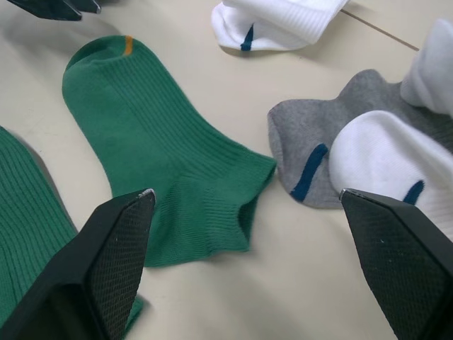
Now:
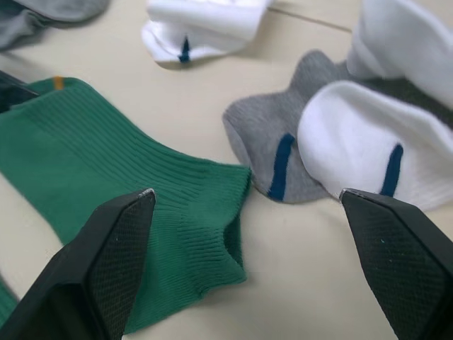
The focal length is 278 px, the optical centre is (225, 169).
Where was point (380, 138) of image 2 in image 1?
[406, 171]
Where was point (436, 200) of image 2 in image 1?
hidden
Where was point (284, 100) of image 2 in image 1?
[329, 110]
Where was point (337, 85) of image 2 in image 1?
[378, 113]
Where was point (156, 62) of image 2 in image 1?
[220, 46]
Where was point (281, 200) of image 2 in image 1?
[301, 201]
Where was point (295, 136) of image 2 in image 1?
[329, 149]
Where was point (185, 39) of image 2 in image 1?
[251, 28]
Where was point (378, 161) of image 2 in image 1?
[397, 191]
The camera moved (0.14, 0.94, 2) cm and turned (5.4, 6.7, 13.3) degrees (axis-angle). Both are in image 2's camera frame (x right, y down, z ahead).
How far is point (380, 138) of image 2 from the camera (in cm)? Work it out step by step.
Match in image 1: (406, 171)
Lens distortion: small
With the camera's turn undone = (406, 171) rotated by (-5.4, -6.7, -13.3) degrees = (362, 161)
Parallax in y = 161 − 138 = 23 px
Pixels from centre = 161 − 169 = -8 px
Depth = (focal length × move down − pixels from centre × move ahead) ÷ parallax = (278 × 0.94 − (-8) × 2) ÷ 23 = (261.32 − (-16)) ÷ 23 = 277.32 ÷ 23 = 12.1 cm
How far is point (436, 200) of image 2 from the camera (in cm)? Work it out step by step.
Match in image 1: hidden, so can't triangulate
Estimated depth ≈ 13.9 cm
